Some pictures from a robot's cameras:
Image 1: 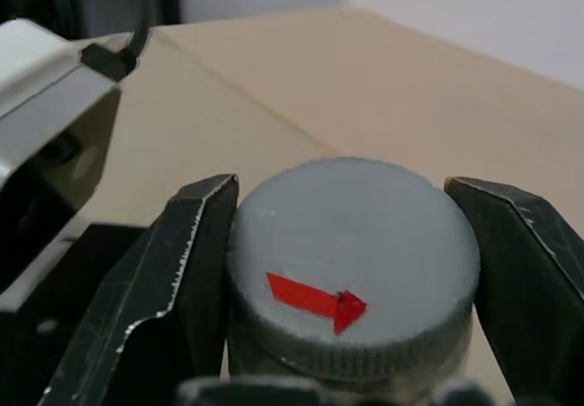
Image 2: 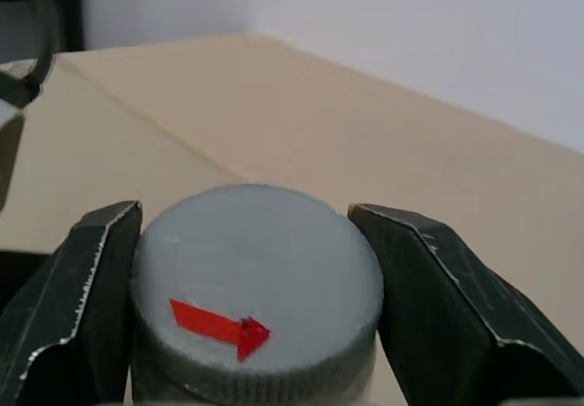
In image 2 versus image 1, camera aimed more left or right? right
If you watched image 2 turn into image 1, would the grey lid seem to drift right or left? right
